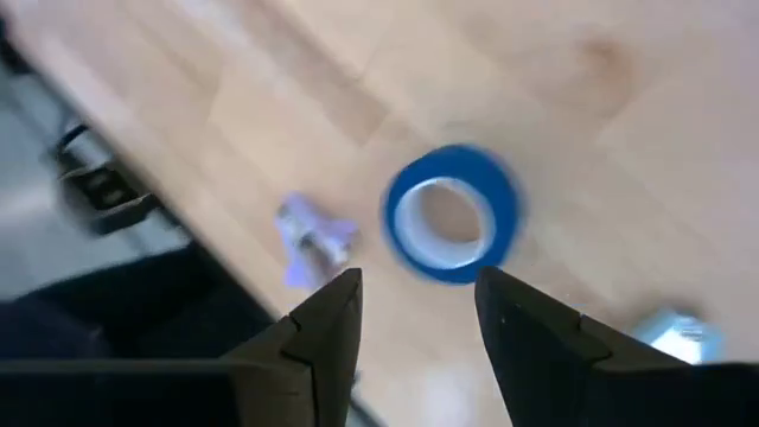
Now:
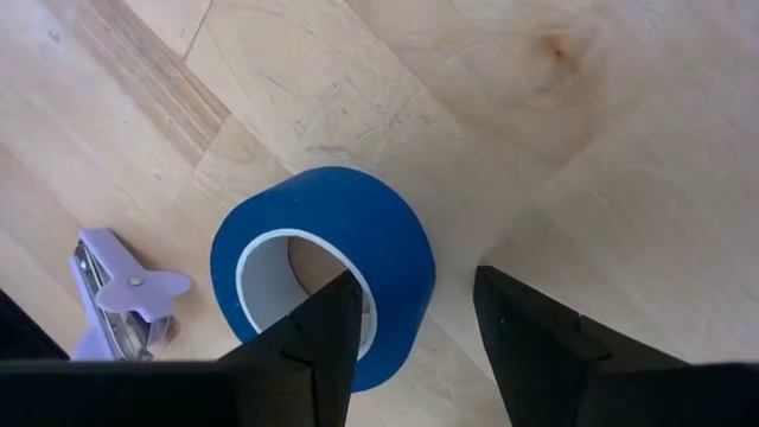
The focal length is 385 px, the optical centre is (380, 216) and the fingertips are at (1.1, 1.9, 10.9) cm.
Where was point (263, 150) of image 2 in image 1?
[411, 131]
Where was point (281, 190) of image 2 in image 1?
[426, 159]
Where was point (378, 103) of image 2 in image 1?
[486, 94]
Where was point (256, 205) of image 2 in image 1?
[410, 171]
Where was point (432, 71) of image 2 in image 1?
[519, 72]
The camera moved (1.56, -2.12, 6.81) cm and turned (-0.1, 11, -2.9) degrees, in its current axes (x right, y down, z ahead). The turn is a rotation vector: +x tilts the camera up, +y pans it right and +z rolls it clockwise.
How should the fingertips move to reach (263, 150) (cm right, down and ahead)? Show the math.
Same point in image 1: (411, 131)
Lens distortion: small
With the camera's turn undone = (411, 131) rotated by (0.1, -11, 2.9) degrees = (341, 130)
Parallax in x = 341 - 263 = 78 px
Pixels from centre = 341 - 380 = -39 px
Depth = (focal length × move right - pixels from centre × move ahead) / parallax = (385 × 1.56 - (-39) × 6.81) / 78 = (600.6 - (-265.59)) / 78 = 866.19 / 78 = 11.1 cm
Right of the camera = (x - centre x) × depth / focal length = (263 - 380) × 11.1 / 385 = -3.4 cm
Down from the camera = (y - centre y) × depth / focal length = (150 - 216) × 11.1 / 385 = -1.9 cm
From the fingertips = (right, down, depth) - fingertips = (-3.4, -1.9, 11.1) - (1.1, 1.9, 10.9) = (-4.5, -3.8, 0.2) cm
Is that point where the fingertips would close? no
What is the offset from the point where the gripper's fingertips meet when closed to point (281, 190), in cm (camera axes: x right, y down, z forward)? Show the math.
Same point in image 1: (426, 159)
Lens distortion: small
With the camera's turn undone = (426, 159) rotated by (0.1, -11, 2.9) degrees = (355, 159)
Parallax in x = 355 - 281 = 74 px
Pixels from centre = 355 - 380 = -25 px
Depth = (focal length × move right - pixels from centre × move ahead) / parallax = (385 × 1.56 - (-25) × 6.81) / 74 = (600.6 - (-170.25)) / 74 = 770.85 / 74 = 10.4 cm
Right of the camera = (x - centre x) × depth / focal length = (281 - 380) × 10.4 / 385 = -2.7 cm
Down from the camera = (y - centre y) × depth / focal length = (190 - 216) × 10.4 / 385 = -0.7 cm
From the fingertips = (right, down, depth) - fingertips = (-2.7, -0.7, 10.4) - (1.1, 1.9, 10.9) = (-3.8, -2.6, -0.5) cm
Is that point where the fingertips would close? no
